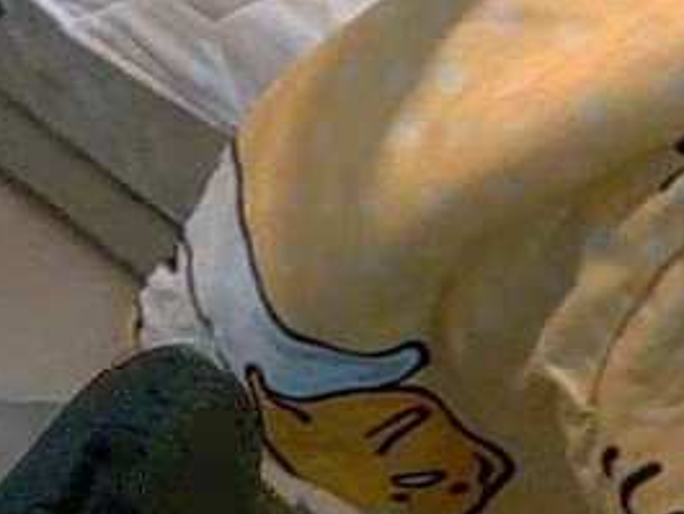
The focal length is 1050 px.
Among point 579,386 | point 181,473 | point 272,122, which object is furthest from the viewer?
point 272,122

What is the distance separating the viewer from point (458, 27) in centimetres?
37.0

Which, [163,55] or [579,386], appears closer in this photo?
[579,386]

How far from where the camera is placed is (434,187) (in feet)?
1.216

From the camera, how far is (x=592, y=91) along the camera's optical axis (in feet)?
1.038

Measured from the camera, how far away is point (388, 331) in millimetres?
428

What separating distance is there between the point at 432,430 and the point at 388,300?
0.122m

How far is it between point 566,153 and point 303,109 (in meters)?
0.139

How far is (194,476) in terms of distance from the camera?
0.090 m

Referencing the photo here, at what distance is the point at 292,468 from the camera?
0.553 metres

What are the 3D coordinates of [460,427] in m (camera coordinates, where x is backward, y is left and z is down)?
(-0.494, -0.056, 0.081)

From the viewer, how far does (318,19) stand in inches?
17.44

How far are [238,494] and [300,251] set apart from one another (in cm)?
33.5

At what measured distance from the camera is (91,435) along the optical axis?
8.3 cm

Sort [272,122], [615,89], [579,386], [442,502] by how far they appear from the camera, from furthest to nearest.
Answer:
[442,502], [272,122], [579,386], [615,89]

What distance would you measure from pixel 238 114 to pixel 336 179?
0.103 meters

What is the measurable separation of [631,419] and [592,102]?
115 mm

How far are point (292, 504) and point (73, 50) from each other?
0.296 meters

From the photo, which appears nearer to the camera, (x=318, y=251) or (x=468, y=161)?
(x=468, y=161)

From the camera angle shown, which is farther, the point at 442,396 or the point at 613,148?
the point at 442,396

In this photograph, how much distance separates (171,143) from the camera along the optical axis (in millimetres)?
604

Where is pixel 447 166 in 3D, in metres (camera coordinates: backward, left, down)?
(-0.366, -0.037, -0.031)

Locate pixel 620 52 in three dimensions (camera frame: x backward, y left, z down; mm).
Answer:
(-309, -84, -62)
